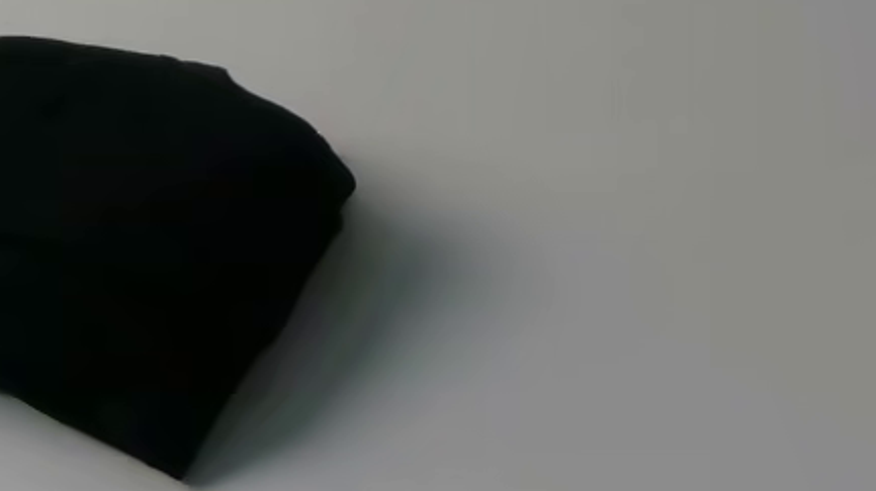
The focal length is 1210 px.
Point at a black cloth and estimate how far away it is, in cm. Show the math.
Position in the image: (138, 215)
Edge pixels: (16, 397), (170, 59)
Span in the image = √((170 - 16)² + (397 - 59)²) = 371 px
Physical span ≈ 13.8 cm
Distance from the camera = focal length · physical span / span in the image = 1210 · 13.8 / 371 = 45.0 cm
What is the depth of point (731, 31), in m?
0.575
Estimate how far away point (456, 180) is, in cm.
51.4
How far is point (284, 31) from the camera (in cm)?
58.4
